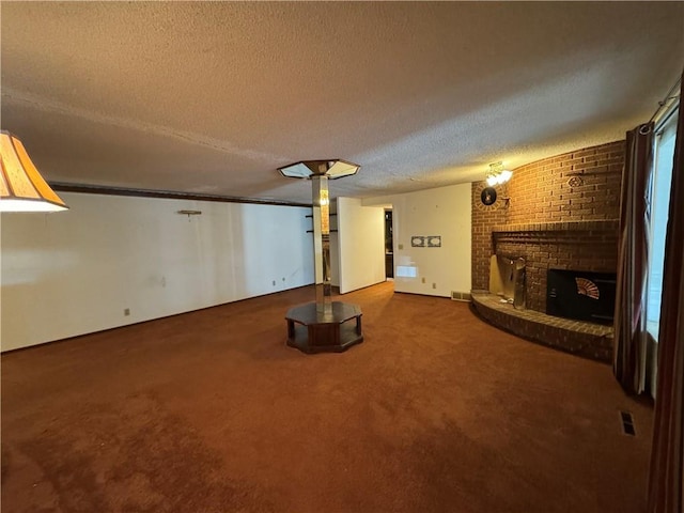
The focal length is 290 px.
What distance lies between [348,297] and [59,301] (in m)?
4.48

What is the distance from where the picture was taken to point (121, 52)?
123 cm

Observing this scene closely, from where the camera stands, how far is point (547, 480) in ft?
5.02

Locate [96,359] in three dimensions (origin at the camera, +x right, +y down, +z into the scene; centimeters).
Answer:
(-280, 118, 327)

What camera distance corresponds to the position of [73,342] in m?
3.84

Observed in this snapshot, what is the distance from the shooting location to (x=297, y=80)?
1498 millimetres

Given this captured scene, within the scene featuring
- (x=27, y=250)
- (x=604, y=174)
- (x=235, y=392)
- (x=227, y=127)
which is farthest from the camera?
(x=27, y=250)

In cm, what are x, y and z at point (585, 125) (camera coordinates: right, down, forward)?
(197, -106, 232)

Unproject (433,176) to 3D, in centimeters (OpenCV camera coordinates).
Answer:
(137, -120, 430)

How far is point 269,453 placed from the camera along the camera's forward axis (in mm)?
1789

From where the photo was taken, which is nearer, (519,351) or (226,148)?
(226,148)

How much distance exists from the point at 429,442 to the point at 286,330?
8.54ft

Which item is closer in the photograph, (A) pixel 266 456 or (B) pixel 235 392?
(A) pixel 266 456

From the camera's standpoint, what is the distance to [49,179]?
3.54 m

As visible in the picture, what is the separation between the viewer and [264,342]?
3.62m

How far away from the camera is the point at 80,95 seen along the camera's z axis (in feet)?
5.19

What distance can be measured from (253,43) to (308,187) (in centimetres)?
363

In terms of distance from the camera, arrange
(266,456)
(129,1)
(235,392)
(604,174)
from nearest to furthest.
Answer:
(129,1) < (266,456) < (235,392) < (604,174)

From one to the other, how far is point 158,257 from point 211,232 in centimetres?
101

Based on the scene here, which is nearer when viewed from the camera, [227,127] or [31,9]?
[31,9]

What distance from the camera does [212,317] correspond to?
4.84 metres

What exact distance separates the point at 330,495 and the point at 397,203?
5.32m

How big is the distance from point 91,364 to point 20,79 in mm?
2923
